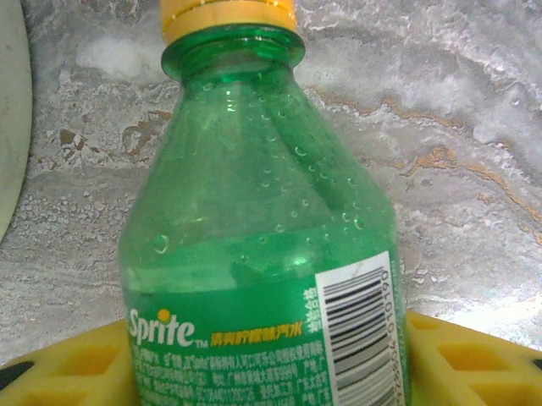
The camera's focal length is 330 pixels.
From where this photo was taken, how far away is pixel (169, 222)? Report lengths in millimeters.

59mm

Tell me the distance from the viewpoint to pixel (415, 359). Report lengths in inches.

2.8in

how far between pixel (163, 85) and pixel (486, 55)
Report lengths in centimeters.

9.4cm

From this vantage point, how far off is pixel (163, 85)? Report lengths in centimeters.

10.3cm

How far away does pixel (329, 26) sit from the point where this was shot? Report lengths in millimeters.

95mm

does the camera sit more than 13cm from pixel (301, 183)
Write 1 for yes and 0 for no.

0

